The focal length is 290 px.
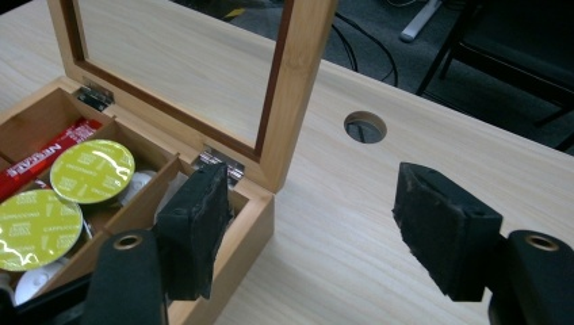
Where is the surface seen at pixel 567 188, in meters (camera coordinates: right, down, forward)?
(0.297, 0.027, 0.308)

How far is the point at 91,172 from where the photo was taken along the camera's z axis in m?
0.210

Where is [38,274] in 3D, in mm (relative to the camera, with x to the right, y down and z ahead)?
(-166, 75, 196)

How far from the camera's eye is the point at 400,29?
5.183ft

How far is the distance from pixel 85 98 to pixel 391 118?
31.8 cm

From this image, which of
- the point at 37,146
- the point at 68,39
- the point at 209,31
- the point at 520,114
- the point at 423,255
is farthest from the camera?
the point at 520,114

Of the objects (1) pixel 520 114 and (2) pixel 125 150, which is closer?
(2) pixel 125 150

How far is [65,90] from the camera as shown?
0.255m

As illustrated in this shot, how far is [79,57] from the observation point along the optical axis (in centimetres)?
25.0

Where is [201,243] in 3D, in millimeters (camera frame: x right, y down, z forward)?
(-21, 20, 72)

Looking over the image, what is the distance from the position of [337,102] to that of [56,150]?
0.954ft

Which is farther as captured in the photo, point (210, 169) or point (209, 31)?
point (209, 31)

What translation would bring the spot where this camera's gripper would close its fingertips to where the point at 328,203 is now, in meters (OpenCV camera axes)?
(0.032, 0.031, 0.174)

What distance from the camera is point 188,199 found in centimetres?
7.4

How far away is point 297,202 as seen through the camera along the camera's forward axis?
286 millimetres

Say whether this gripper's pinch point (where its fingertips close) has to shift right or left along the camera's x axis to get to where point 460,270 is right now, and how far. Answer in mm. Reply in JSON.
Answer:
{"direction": "right", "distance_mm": 32}

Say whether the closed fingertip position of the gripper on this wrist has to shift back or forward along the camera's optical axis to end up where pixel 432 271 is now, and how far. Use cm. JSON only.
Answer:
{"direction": "back", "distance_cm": 3.5}

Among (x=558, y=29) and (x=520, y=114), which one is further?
(x=520, y=114)

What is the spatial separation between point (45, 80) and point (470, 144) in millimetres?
521

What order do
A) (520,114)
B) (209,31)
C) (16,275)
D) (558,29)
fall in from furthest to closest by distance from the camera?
(520,114)
(558,29)
(16,275)
(209,31)

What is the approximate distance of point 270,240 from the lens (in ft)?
0.865

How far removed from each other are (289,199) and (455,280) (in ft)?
0.722

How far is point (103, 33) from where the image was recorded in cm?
22.8

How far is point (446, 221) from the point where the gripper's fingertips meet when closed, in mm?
51

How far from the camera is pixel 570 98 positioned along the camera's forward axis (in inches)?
29.35

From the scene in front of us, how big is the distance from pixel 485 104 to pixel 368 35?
25.36 inches

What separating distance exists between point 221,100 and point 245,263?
12.4 cm
